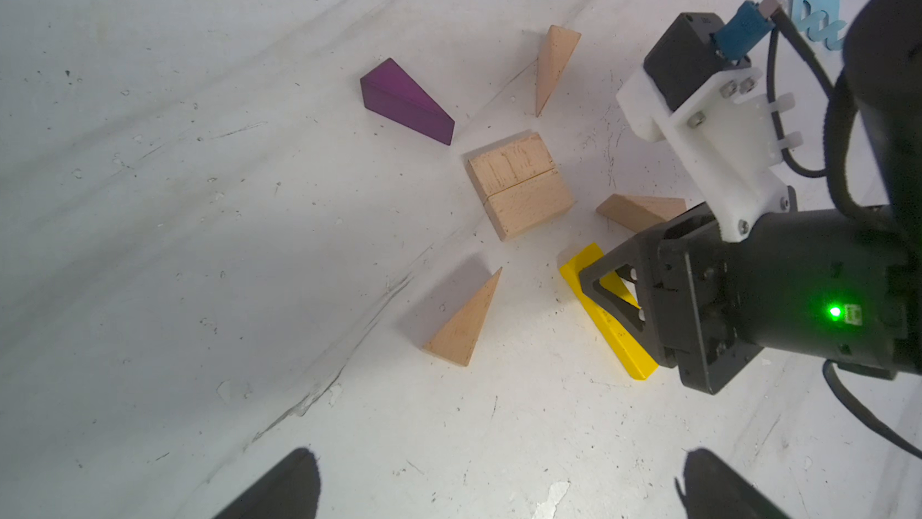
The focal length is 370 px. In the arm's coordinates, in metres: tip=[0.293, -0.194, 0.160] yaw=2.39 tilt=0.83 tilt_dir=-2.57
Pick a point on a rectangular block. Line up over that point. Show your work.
Rectangular block: at (533, 201)
Where the gripper would land: (446, 427)
Error right in the picture ~ 0.051 m
Error up in the picture ~ 0.136 m
Picture right, in the arm's axes = (cos(yaw), sin(yaw)) = (cos(2.39), sin(2.39)) = (-0.731, 0.683)
Picture up, in the arm's axes = (-sin(yaw), cos(yaw)) = (-0.683, -0.731)
Move = error right * picture right + error up * picture up = 0.051 * (-0.731, 0.683) + 0.136 * (-0.683, -0.731) = (-0.130, -0.065) m
Target = tip + move = (0.293, -0.194) + (-0.130, -0.065) = (0.163, -0.259) m
Length of the move = sqrt((-0.130)**2 + (-0.065)**2) = 0.145 m
Lined up before the move (within 0.02 m)? 0.145 >= 0.02, so no
